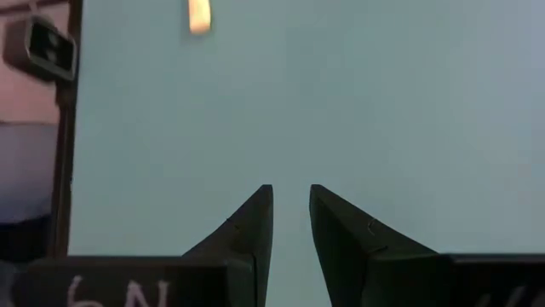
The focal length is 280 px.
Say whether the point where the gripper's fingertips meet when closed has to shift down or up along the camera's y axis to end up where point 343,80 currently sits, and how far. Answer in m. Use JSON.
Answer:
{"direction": "up", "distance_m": 0.078}

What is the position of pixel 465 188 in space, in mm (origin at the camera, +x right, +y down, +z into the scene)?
(135, 23, 189)

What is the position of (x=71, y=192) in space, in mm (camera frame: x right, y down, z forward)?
(-176, 34, 244)

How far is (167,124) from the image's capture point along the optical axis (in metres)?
0.244

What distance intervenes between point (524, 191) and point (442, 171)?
51 mm

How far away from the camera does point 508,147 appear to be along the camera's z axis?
191 mm

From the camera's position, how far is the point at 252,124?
0.753ft

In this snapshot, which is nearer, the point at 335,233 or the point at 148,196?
the point at 335,233

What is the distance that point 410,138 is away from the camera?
8.04 inches

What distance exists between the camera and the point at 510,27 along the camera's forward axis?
212 millimetres

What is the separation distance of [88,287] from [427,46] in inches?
10.23

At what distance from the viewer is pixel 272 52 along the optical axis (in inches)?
9.59

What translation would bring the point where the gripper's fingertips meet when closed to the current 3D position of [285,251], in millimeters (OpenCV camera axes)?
(1, 52, 91)

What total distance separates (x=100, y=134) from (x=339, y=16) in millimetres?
241

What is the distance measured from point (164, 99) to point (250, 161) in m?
0.102

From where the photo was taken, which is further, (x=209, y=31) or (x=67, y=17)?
(x=67, y=17)

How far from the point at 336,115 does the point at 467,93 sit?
3.85 inches

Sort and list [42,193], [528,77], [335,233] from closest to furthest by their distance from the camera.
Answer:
[335,233] → [528,77] → [42,193]

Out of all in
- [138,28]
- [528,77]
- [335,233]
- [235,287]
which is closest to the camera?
[235,287]

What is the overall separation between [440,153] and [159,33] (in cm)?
27.1

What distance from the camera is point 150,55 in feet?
0.875

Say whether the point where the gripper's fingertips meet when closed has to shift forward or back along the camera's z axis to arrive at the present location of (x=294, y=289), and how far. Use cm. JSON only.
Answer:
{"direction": "forward", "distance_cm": 8.3}

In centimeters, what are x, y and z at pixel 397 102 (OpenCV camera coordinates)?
(9.9, -4.0, 21.3)

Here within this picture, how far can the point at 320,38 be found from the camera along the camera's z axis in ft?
0.782

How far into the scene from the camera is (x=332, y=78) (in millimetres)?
227

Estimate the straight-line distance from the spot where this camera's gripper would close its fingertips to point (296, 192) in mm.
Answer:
101
